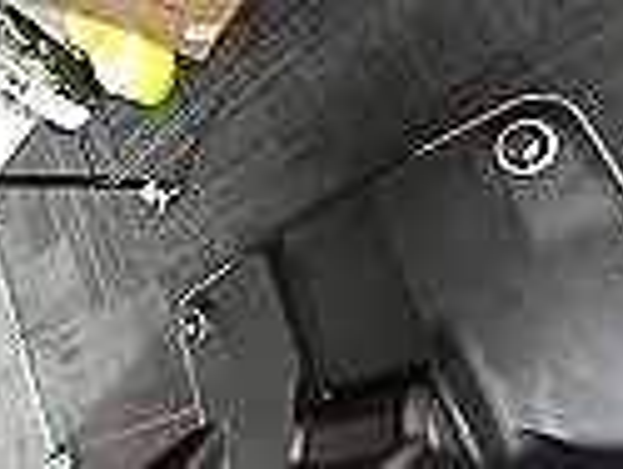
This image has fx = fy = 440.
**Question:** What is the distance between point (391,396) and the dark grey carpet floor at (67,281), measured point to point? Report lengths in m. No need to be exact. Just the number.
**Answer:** 1.27

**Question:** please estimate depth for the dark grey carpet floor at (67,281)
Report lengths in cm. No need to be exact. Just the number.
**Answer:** 138

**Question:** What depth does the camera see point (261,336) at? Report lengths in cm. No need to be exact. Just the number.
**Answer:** 64

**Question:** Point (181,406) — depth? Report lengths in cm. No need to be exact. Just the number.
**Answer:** 112

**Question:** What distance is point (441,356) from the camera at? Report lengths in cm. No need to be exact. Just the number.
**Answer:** 49

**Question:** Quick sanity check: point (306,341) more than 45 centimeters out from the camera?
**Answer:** Yes.

